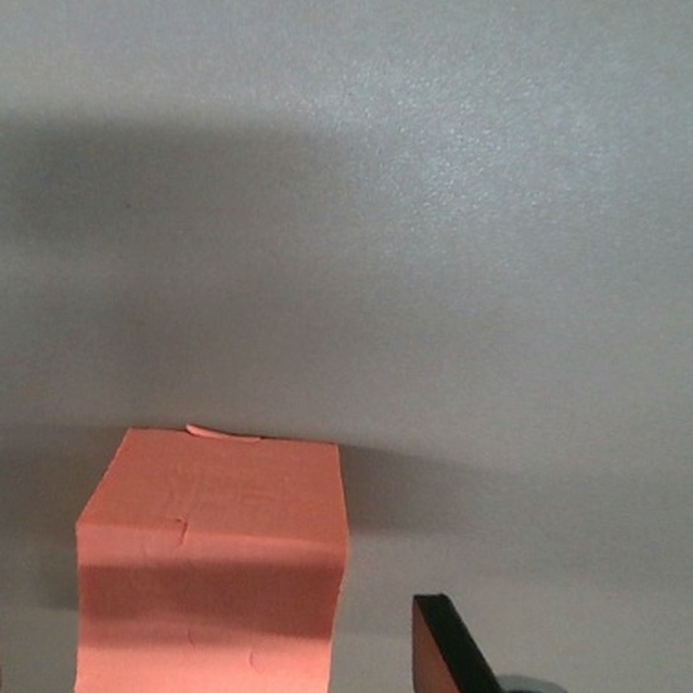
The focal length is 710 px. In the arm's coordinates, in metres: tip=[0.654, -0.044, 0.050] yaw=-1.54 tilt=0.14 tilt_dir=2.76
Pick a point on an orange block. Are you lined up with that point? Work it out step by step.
Orange block: at (211, 620)
Going straight down, the gripper lands at: (206, 613)
Gap right in the image: about 0.001 m
Gap up in the image: about -0.001 m
Image right, in the arm's axes = (cos(yaw), sin(yaw)) = (cos(-1.54), sin(-1.54)) = (0.031, -1.000)
Image up, in the arm's axes = (-sin(yaw), cos(yaw)) = (1.000, 0.031)
Move = gap right * image right + gap up * image up = 0.001 * (0.031, -1.000) + (-0.001) * (1.000, 0.031) = (-0.001, -0.001) m
Goal = tip + move = (0.654, -0.044) + (-0.001, -0.001) = (0.653, -0.045) m
Length of the move = sqrt((-0.001)^2 + (-0.001)^2) = 0.001 m
Lined up (within 0.02 m)? 0.001 < 0.02, so yes
